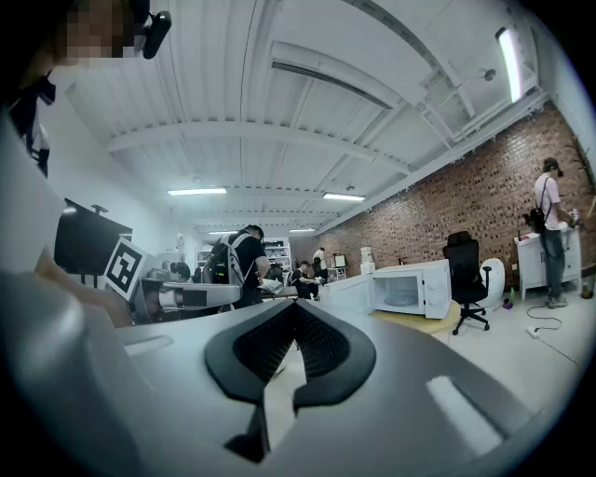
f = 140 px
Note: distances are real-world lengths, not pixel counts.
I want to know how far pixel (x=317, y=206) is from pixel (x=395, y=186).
2.41m

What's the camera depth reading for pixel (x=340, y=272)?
5.06m

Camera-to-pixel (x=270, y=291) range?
1.64m

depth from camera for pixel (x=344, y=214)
5.18m

